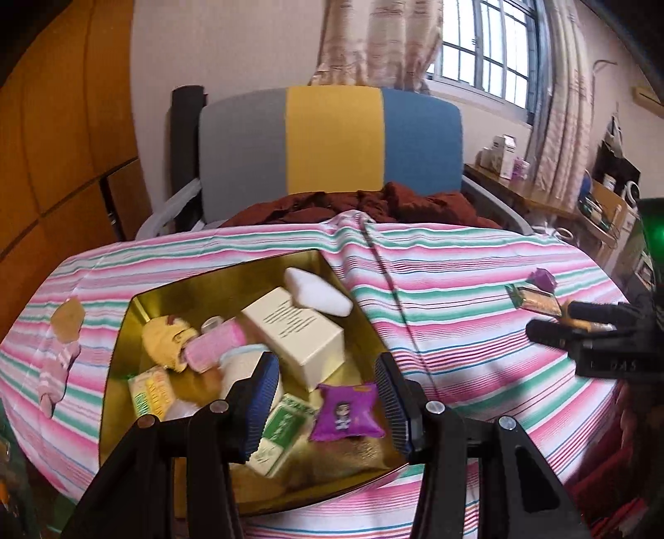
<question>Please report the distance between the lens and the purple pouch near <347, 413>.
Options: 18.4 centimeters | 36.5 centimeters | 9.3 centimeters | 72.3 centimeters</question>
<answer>18.4 centimeters</answer>
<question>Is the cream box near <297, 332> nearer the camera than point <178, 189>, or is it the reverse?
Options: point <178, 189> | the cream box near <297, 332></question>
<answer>the cream box near <297, 332></answer>
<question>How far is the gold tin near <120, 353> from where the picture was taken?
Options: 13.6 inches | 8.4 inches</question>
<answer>8.4 inches</answer>
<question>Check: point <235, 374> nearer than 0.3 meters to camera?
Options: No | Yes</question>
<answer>Yes</answer>
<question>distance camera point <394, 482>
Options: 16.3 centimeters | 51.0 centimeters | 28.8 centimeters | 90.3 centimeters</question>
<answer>16.3 centimeters</answer>
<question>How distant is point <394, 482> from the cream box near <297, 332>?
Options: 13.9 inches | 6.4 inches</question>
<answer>6.4 inches</answer>
